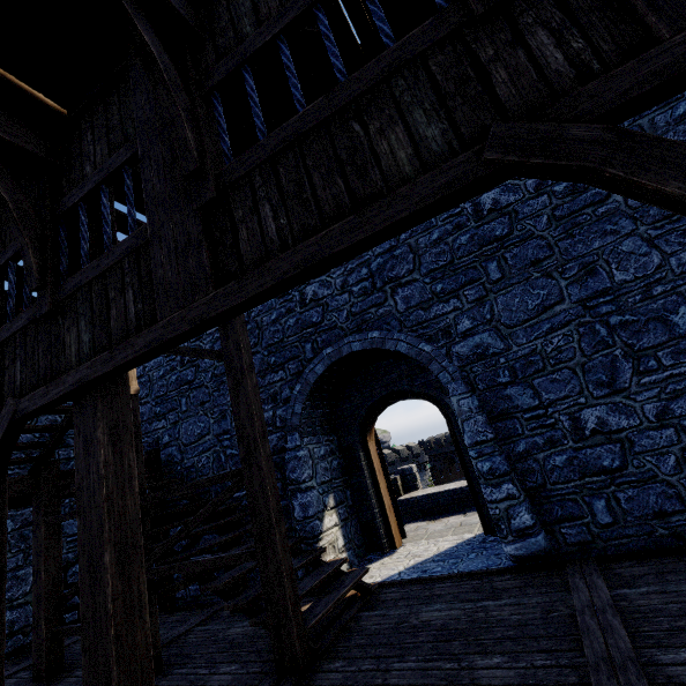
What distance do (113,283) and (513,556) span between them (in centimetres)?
565

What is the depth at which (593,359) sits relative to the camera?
5058 millimetres

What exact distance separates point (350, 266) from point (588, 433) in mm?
4559

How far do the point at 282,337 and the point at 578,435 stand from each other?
518cm

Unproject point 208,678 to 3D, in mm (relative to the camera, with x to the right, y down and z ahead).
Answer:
(-1569, 3907, 4350)

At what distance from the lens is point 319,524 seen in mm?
6383

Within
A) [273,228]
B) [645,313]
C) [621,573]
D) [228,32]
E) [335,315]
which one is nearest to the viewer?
[273,228]

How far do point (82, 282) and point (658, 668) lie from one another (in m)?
5.39

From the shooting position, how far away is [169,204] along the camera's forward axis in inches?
108

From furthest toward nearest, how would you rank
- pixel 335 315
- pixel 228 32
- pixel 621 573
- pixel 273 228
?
pixel 335 315
pixel 621 573
pixel 228 32
pixel 273 228

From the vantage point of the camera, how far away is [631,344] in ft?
16.1

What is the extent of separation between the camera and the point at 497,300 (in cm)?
572

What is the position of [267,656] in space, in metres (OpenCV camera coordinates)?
(-0.91, 3.77, 4.50)

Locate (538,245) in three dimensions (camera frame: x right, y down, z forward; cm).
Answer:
(294, -147, 557)

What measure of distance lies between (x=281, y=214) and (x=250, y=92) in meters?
1.07

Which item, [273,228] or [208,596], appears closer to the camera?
[273,228]

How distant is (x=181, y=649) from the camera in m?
5.40

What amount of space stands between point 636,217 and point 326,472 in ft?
20.9

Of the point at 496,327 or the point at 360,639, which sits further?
the point at 496,327

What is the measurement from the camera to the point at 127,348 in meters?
2.70

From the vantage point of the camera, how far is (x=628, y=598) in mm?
3704

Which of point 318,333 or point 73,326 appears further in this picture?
point 318,333

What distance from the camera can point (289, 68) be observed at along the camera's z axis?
8.12ft
